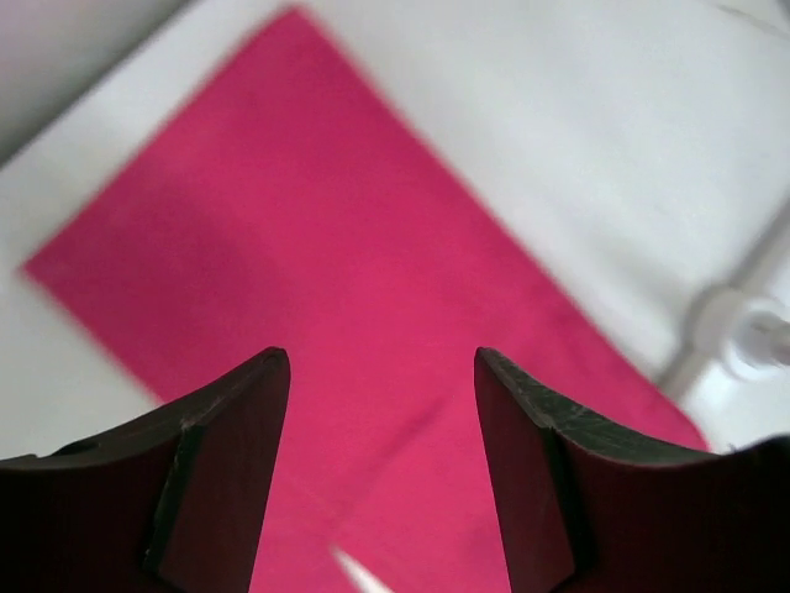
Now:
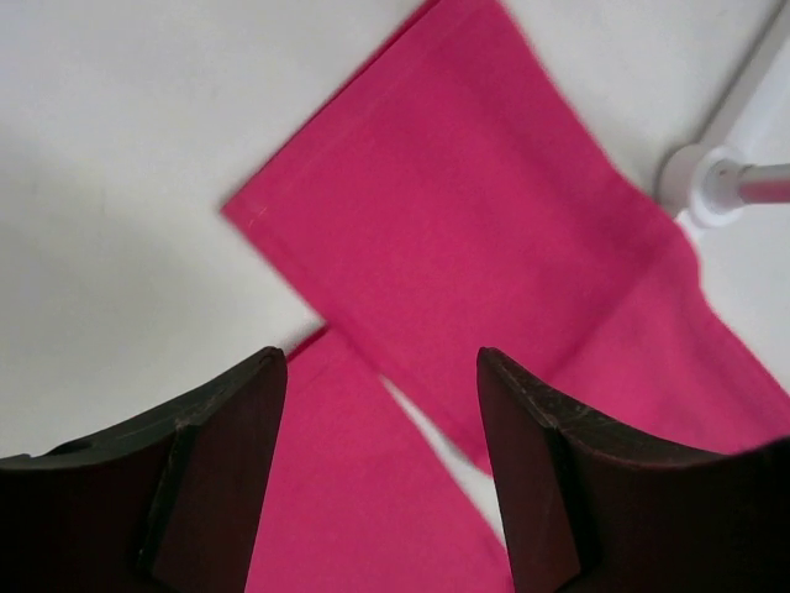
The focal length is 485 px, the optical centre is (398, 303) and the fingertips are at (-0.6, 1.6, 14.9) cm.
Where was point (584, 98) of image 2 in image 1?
[616, 241]
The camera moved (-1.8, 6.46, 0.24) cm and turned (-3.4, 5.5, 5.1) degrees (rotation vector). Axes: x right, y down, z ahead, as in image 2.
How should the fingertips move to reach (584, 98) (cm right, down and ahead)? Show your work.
In image 1: (616, 241)
Lens distortion: small
Without the rotation = (616, 241) rotated by (3.4, -5.5, -5.1) degrees = (557, 198)
Parallax in y = 198 - 98 = 100 px
Pixels from centre = 198 - 303 = -105 px
Depth = (focal length * move down - pixels from centre * move ahead) / parallax = (485 * 6.46 - (-105) * 0.24) / 100 = (3133.1 - (-25.2)) / 100 = 3158.3 / 100 = 31.6 cm
Right of the camera ~ 12.3 cm
Down from the camera ~ -13.5 cm
From the fingertips = (right, down, depth) - fingertips = (12.3, -13.5, 31.6) - (-0.6, 1.6, 14.9) = (12.9, -15.1, 16.7) cm
Between the fingers? no
